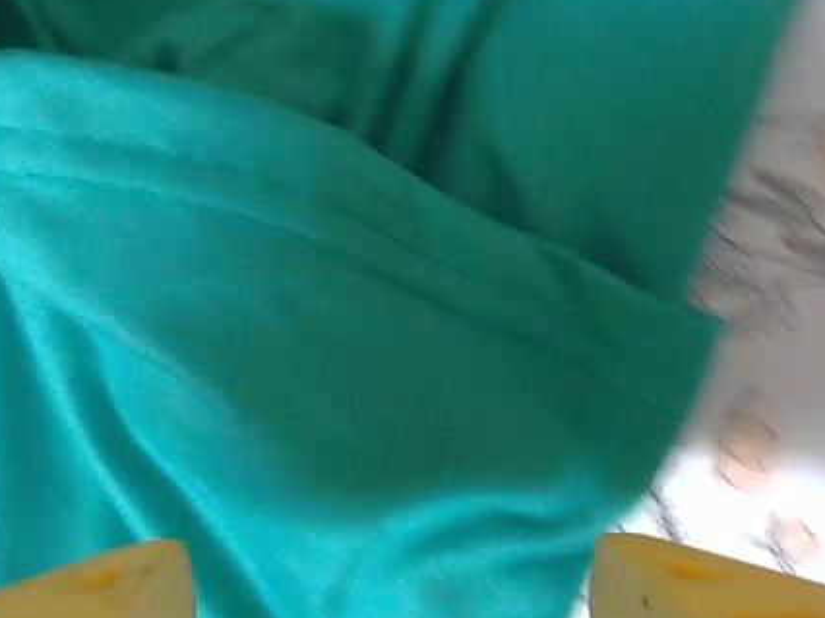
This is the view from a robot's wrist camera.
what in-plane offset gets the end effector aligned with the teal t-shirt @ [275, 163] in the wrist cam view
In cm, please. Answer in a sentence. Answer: Go 1.8 centimeters to the left and 3.8 centimeters up.
